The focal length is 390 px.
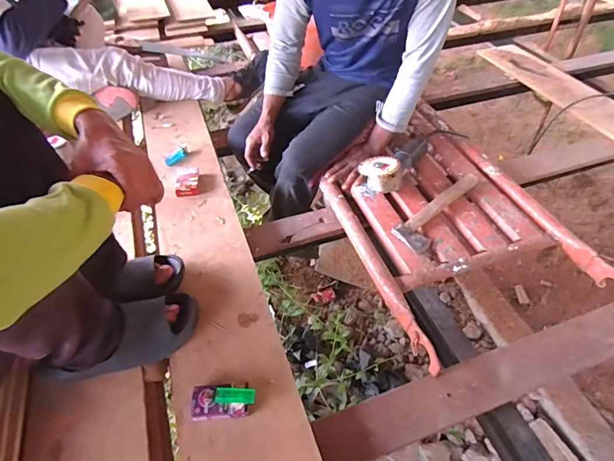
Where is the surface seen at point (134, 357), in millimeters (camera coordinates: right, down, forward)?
(-294, 216, 662)

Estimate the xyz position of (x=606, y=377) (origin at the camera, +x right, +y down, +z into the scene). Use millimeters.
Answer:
(1182, 581, 1531)

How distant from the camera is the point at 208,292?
80.1 centimetres

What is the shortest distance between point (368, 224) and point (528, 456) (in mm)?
569

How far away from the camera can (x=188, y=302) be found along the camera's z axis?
2.367 feet

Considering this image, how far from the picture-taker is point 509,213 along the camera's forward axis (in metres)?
0.959

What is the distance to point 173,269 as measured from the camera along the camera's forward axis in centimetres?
78.5

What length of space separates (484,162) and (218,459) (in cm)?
97.9

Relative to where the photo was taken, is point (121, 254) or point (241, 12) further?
point (241, 12)

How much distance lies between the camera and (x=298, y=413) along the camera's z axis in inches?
25.05

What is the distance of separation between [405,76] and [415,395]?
74.4 centimetres

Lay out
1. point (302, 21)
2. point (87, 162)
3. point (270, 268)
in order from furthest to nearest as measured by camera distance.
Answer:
point (270, 268)
point (302, 21)
point (87, 162)

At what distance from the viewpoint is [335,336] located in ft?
5.322

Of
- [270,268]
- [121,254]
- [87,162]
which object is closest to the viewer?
[87,162]

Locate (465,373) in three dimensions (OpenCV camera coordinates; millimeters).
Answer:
(302, 271, 736)

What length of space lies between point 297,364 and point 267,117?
3.575 feet

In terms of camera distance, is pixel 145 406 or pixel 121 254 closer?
pixel 145 406

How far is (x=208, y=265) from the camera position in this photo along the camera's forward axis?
2.771 feet

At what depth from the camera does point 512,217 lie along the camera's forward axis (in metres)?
0.951

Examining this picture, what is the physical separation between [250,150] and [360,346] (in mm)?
1061

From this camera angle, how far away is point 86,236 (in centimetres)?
41.2

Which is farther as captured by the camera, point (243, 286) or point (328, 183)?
point (328, 183)

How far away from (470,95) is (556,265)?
39.61 inches
